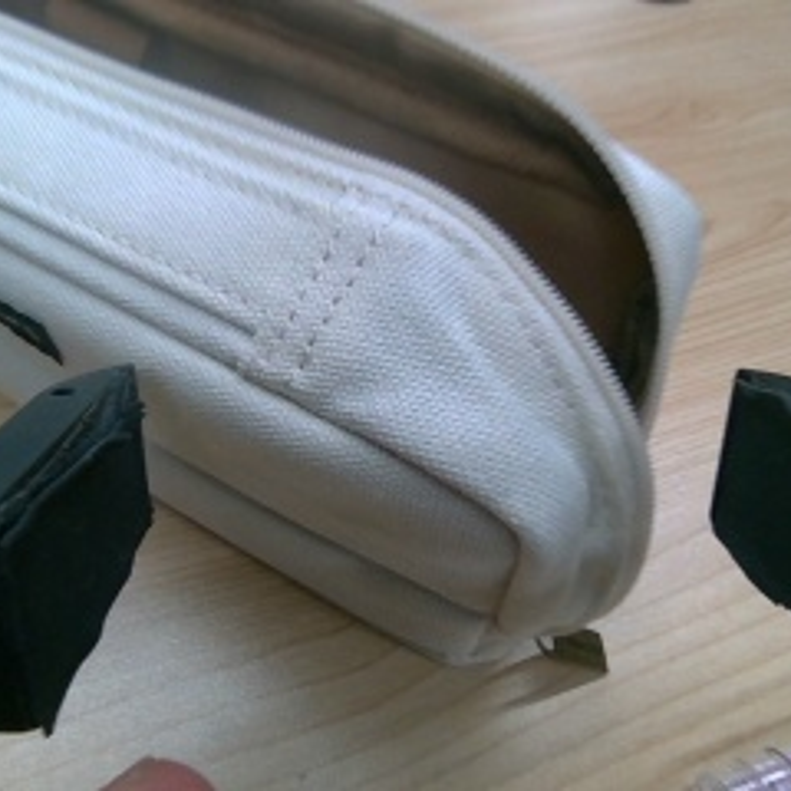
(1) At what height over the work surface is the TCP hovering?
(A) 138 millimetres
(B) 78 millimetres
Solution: (B) 78 millimetres
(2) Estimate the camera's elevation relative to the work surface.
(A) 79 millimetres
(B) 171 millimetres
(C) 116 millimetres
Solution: (B) 171 millimetres
